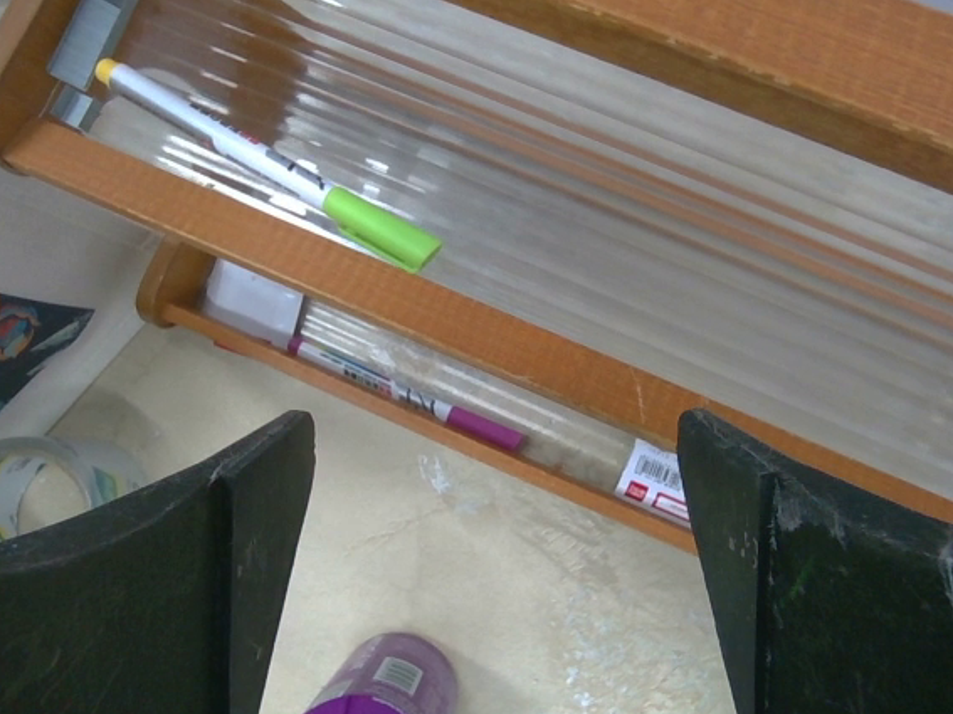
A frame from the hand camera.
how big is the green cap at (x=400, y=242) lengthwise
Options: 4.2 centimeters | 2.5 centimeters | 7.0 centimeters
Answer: 4.2 centimeters
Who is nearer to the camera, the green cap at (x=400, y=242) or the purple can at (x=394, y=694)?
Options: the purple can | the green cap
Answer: the green cap
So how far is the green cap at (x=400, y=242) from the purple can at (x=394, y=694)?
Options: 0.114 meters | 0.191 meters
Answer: 0.191 meters
